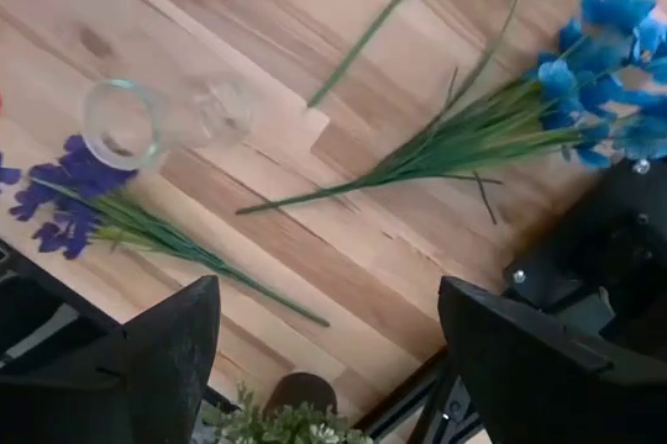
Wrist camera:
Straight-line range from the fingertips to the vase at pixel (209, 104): 267 mm.
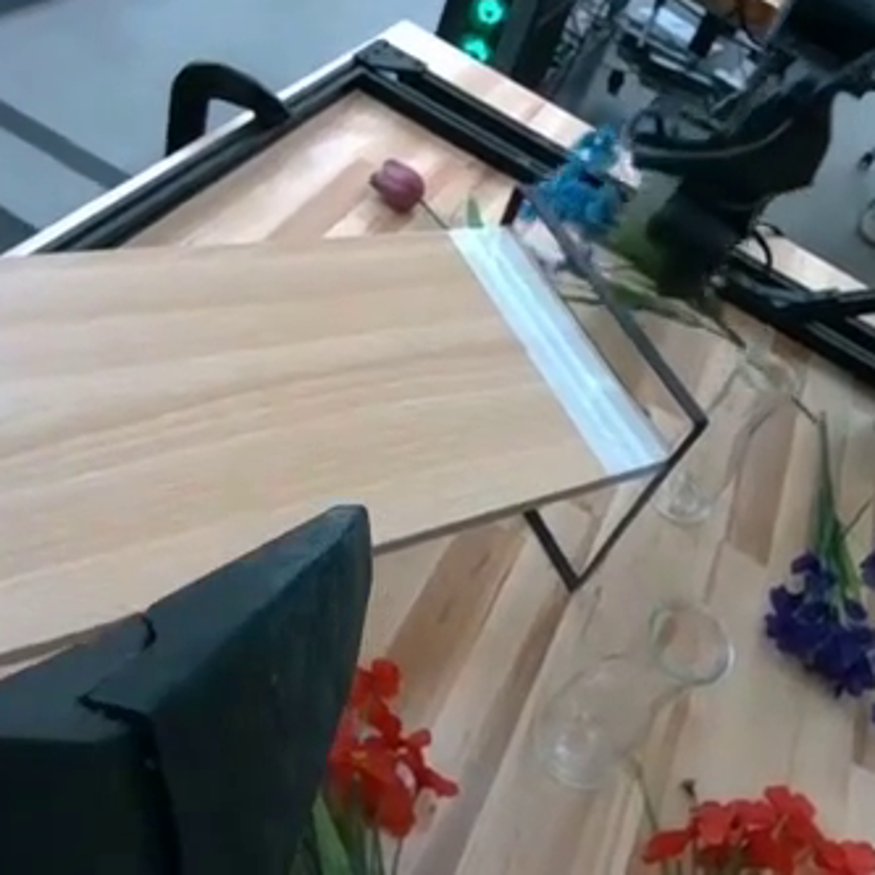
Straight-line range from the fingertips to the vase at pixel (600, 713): 440 mm.
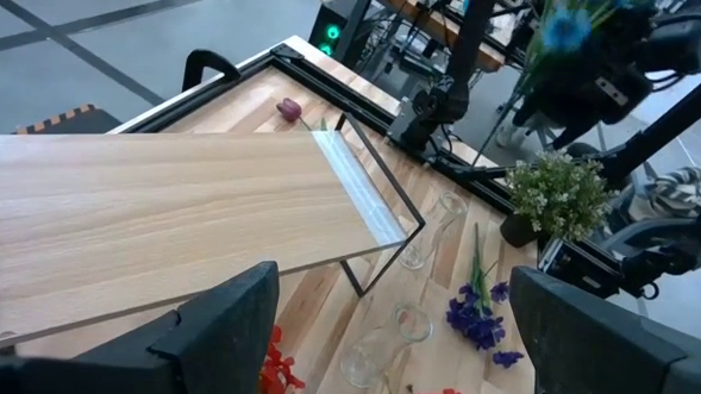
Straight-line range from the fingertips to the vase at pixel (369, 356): 418 mm.
